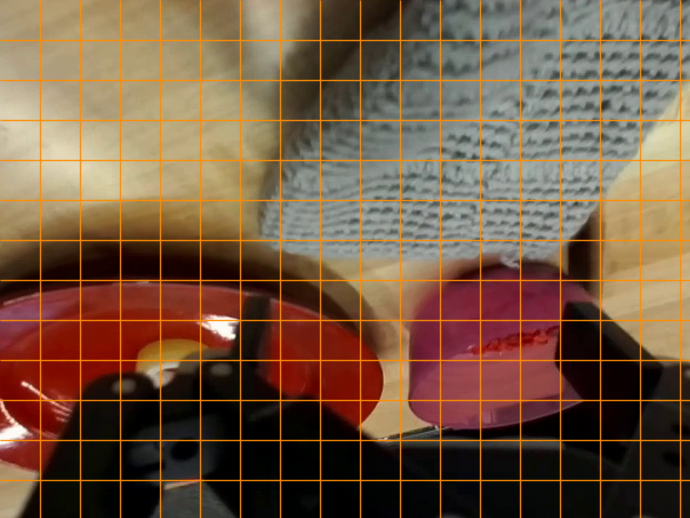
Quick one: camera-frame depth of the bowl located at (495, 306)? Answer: approximately 26.3 centimeters
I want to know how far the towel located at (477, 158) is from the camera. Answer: approximately 20.0 centimeters
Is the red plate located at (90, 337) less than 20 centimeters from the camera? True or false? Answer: false
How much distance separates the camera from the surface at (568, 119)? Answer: approximately 19.1 centimeters
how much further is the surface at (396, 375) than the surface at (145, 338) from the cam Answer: approximately 8.3 centimeters
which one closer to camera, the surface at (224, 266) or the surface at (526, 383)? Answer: the surface at (224, 266)
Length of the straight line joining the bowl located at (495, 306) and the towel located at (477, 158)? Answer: approximately 9.1 centimeters
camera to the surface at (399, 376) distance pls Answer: approximately 37.0 centimeters
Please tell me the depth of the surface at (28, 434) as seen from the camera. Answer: approximately 32.1 centimeters
